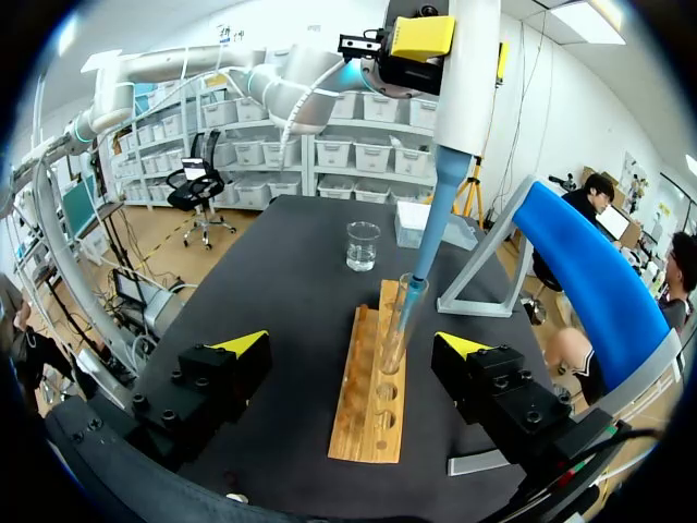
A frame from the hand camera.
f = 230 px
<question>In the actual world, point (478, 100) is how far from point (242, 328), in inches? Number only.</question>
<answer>15.7</answer>
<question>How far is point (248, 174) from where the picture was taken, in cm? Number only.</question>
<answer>219.4</answer>
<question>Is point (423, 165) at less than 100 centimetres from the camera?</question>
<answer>No.</answer>
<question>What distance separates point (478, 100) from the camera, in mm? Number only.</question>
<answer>68</answer>
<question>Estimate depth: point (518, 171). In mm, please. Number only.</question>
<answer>1977</answer>
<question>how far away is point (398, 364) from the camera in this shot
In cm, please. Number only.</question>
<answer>20.5</answer>
